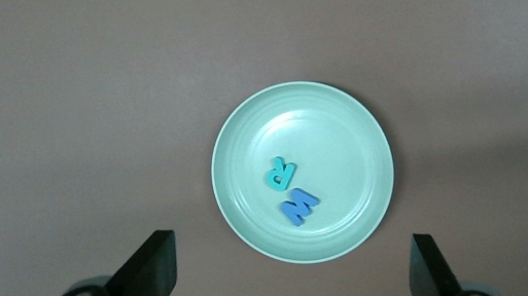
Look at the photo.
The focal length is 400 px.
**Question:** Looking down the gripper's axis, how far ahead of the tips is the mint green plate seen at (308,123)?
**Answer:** about 28.8 cm

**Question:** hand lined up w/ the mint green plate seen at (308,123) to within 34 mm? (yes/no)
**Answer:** yes

